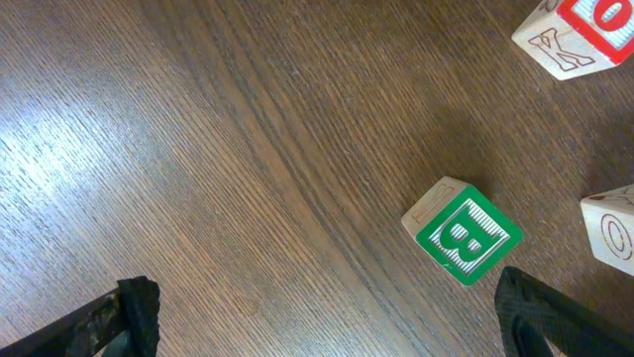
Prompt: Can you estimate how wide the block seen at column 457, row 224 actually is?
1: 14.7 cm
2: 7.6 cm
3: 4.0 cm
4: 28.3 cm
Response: 3: 4.0 cm

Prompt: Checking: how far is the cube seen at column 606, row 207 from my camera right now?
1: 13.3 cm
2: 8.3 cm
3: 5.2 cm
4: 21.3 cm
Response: 1: 13.3 cm

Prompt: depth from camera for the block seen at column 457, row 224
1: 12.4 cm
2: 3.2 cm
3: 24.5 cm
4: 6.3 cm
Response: 1: 12.4 cm

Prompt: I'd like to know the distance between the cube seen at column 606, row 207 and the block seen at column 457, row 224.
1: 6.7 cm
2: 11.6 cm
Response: 1: 6.7 cm

